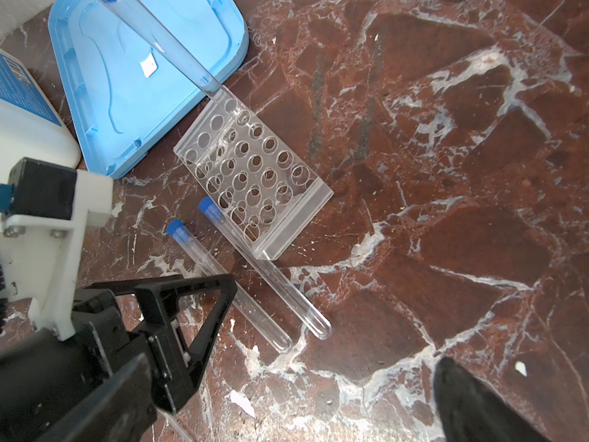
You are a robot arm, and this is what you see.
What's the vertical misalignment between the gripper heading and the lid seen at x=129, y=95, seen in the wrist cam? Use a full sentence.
The gripper's vertical error to the lid seen at x=129, y=95, expressed in its own frame, is 4.7 cm up.

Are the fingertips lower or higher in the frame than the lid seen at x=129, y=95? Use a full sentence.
The fingertips are lower in the frame.

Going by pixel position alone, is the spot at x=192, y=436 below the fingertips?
Yes.

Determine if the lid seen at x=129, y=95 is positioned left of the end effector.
Yes.

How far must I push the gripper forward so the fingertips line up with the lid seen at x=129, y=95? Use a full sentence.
Depth-wise, along the approach, the lid seen at x=129, y=95 lies in front of the fingers by 31.3 cm.

